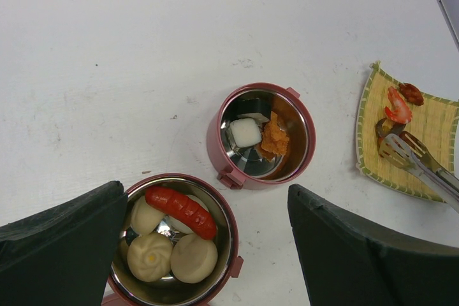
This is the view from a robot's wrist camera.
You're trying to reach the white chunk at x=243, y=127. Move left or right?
Right.
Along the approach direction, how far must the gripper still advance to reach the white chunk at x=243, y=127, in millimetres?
About 207 millimeters.
